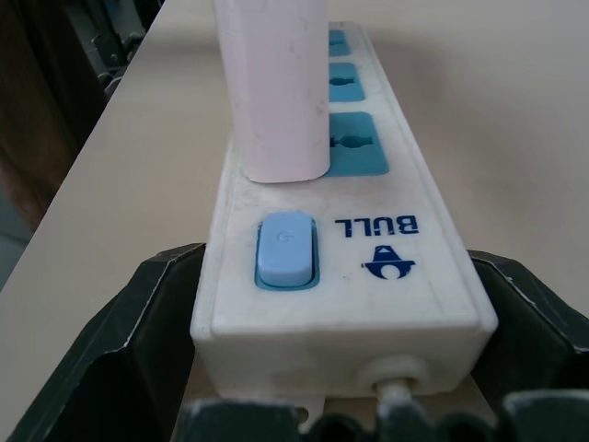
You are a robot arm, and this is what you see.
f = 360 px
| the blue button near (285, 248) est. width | 1.1 centimetres. |
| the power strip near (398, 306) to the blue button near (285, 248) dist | 2.4 centimetres. |
